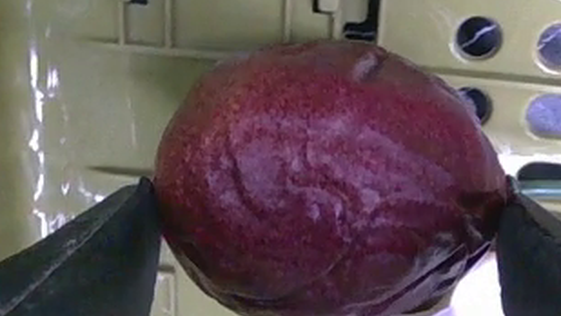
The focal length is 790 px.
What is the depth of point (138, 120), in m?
0.181
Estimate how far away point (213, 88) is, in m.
0.139
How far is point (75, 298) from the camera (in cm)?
10.3
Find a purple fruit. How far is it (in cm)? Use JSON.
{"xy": [331, 182], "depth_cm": 12.7}
